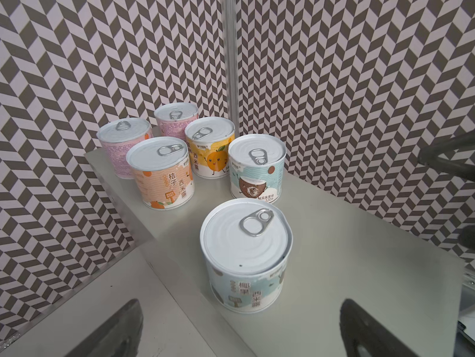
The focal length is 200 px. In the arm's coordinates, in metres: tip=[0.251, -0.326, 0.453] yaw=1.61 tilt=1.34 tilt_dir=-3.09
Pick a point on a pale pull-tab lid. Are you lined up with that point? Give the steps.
Pale pull-tab lid: at (263, 214)
Where the gripper would land if it went straight down: below the picture
Offset right in the picture ≈ 0.025 m
Offset up in the picture ≈ 0.087 m
Picture right, in the arm's axes = (cos(yaw), sin(yaw)) = (cos(1.61), sin(1.61)) = (-0.039, 0.999)
Picture up, in the arm's axes = (-sin(yaw), cos(yaw)) = (-0.999, -0.039)
Move = offset right × picture right + offset up × picture up = 0.025 × (-0.039, 0.999) + 0.087 × (-0.999, -0.039) = (-0.088, 0.022) m
Target = tip + move = (0.251, -0.326) + (-0.088, 0.022) = (0.163, -0.304) m
Distance to move = √((-0.088)² + 0.022²) = 0.091 m
Lined up (within 0.02 m)? 0.091 ≥ 0.02, so no
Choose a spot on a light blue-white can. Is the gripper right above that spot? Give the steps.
Light blue-white can: at (245, 233)
Where the gripper would land if it went straight down: below the picture
Offset right in the picture ≈ 0.008 m
Offset up in the picture ≈ 0.068 m
Picture right, in the arm's axes = (cos(yaw), sin(yaw)) = (cos(1.61), sin(1.61)) = (-0.039, 0.999)
Picture up, in the arm's axes = (-sin(yaw), cos(yaw)) = (-0.999, -0.039)
Move = offset right × picture right + offset up × picture up = 0.008 × (-0.039, 0.999) + 0.068 × (-0.999, -0.039) = (-0.068, 0.005) m
Target = tip + move = (0.251, -0.326) + (-0.068, 0.005) = (0.183, -0.321) m
Distance to move = √((-0.068)² + 0.005²) = 0.068 m
Lined up (within 0.02 m)? 0.068 ≥ 0.02, so no
